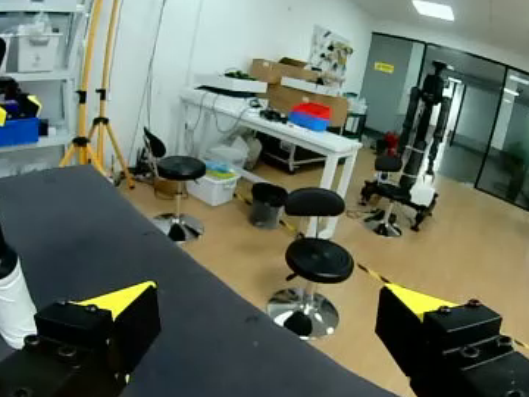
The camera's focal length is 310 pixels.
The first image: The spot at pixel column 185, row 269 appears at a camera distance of 0.52 m.
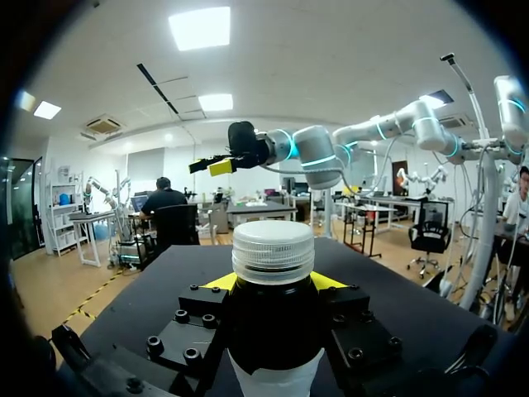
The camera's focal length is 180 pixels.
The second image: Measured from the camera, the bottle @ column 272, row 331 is 0.07 m away.
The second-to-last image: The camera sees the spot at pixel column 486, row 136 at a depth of 4.59 m.
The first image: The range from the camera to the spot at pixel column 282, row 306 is 1.58 m.
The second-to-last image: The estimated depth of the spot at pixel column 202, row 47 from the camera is 2.82 m.
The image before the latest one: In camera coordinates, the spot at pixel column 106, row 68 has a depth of 1.82 m.
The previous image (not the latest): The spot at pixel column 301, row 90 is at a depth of 3.28 m.
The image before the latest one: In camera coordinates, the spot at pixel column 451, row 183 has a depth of 4.93 m.
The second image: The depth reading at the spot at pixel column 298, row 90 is 2.01 m.
